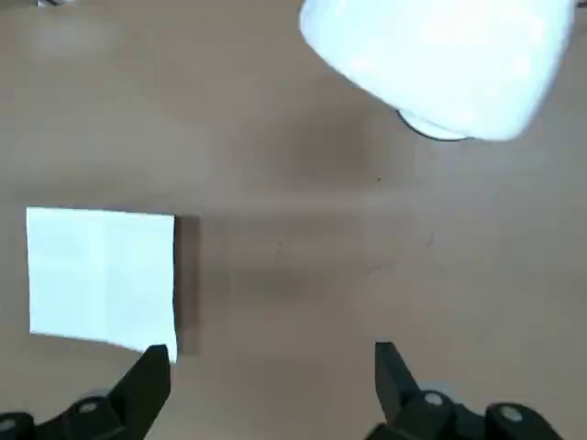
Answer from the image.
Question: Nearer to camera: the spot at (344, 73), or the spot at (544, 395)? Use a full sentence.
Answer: Of the spot at (544, 395) and the spot at (344, 73), the one nearer the lens is the spot at (344, 73).

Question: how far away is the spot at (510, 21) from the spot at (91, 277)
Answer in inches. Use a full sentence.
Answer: Taking depth into account, the spot at (91, 277) and the spot at (510, 21) are 23.6 inches apart.

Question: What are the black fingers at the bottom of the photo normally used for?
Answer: They are used to grip and pick up objects.

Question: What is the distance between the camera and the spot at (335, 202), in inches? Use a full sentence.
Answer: The z-distance from the camera to the spot at (335, 202) is 17.9 inches.

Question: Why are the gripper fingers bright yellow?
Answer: They aren't yellow; they are black.

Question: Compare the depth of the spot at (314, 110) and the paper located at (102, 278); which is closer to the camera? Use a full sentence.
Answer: Between the spot at (314, 110) and the paper located at (102, 278), the one that comes first in depth is the spot at (314, 110).

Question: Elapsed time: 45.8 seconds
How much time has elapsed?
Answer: 45.8 seconds

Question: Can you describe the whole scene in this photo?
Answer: A plain brownish surface is seen from above, with a pale, roughly square sheet on the left and a smooth, glossy white object entering at the upper right. Two black gripper fingers with visible screws reach in from the bottom corners.

